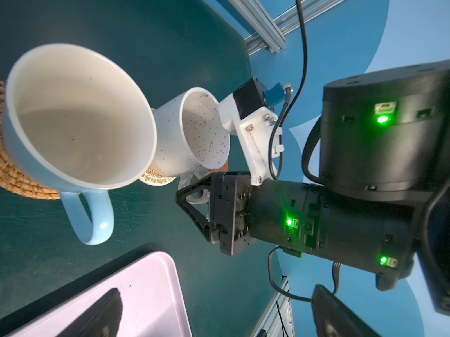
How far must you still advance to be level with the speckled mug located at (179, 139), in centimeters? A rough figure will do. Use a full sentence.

Ignoring sideways offset, the speckled mug located at (179, 139) is ahead of the fingertips along the gripper's pointing direction by 13 centimeters.

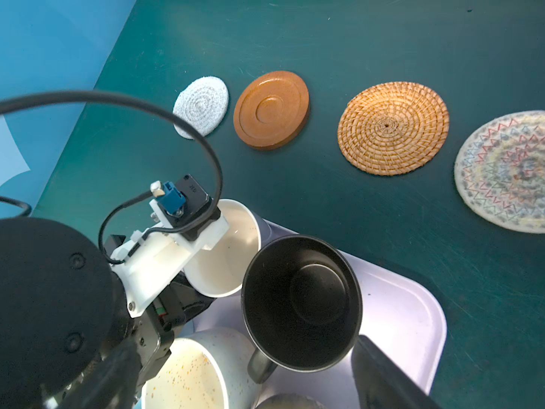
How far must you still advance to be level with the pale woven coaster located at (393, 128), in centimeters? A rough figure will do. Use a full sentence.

Ignoring sideways offset, the pale woven coaster located at (393, 128) is ahead of the fingertips along the gripper's pointing direction by 23 centimeters.

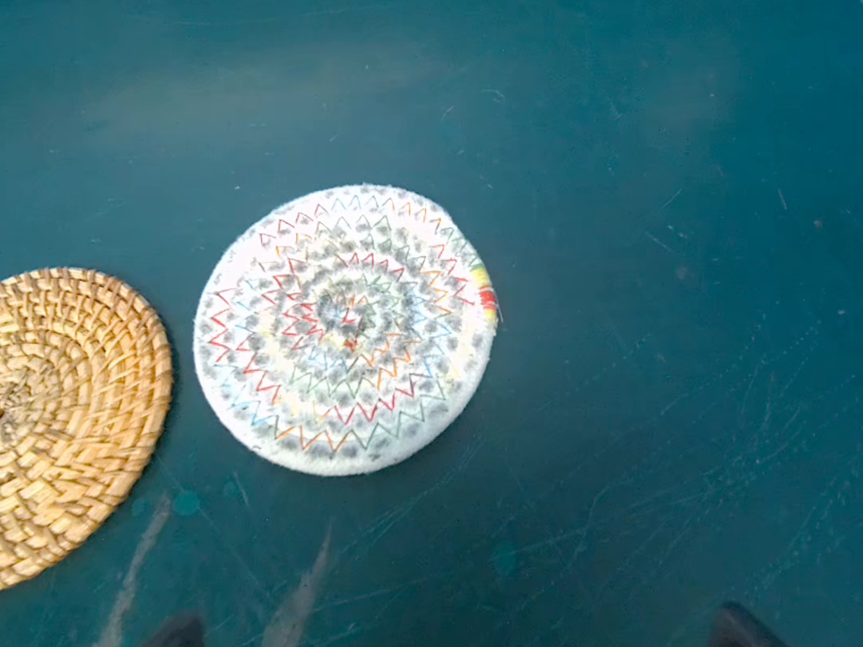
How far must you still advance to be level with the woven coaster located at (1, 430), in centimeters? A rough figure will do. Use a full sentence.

Ignoring sideways offset, the woven coaster located at (1, 430) is ahead of the fingertips along the gripper's pointing direction by 8 centimeters.

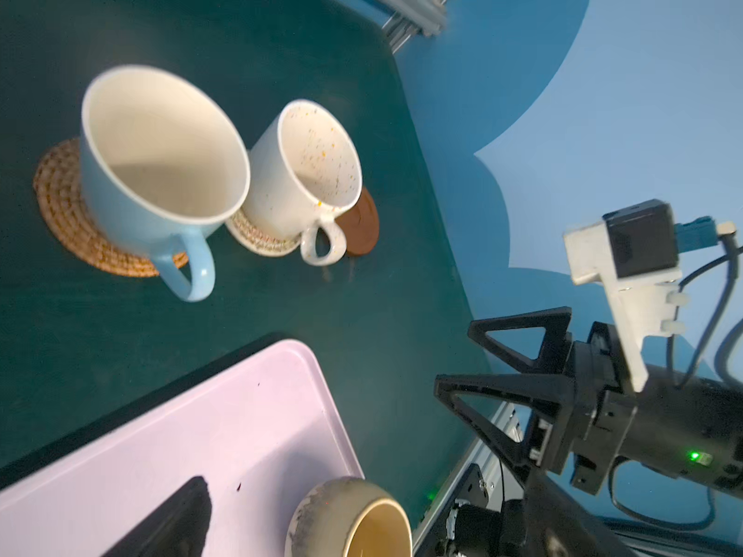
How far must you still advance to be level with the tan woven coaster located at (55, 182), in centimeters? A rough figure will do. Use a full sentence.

Ignoring sideways offset, the tan woven coaster located at (55, 182) is ahead of the fingertips along the gripper's pointing direction by 17 centimeters.

